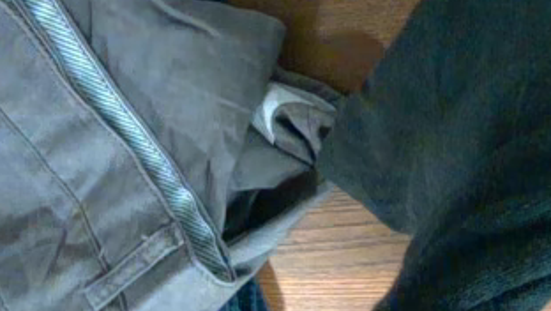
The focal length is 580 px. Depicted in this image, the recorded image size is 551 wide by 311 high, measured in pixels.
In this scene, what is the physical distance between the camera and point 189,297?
0.796ft

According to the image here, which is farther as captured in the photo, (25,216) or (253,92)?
(25,216)

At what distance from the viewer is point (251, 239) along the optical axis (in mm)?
270

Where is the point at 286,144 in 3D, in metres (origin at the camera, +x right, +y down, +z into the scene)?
(0.006, -0.005, 0.262)

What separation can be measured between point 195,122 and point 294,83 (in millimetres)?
47

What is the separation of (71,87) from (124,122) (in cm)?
2.4

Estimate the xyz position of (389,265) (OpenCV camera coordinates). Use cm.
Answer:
(5.6, 5.5, 27.9)

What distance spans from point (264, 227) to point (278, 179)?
23 millimetres

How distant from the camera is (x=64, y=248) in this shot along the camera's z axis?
0.266 meters

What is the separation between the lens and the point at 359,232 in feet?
0.921

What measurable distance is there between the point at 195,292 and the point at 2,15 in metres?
0.136

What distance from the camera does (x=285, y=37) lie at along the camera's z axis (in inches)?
10.88

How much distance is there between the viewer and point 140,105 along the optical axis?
0.267m

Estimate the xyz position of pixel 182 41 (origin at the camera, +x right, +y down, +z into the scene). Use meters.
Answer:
(-0.036, -0.046, 0.254)

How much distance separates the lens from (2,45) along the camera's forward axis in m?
0.264

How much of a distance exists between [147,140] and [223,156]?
0.034 metres

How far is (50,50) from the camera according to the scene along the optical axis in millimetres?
267

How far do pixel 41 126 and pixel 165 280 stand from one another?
8.6 centimetres

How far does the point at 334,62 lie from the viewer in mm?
269
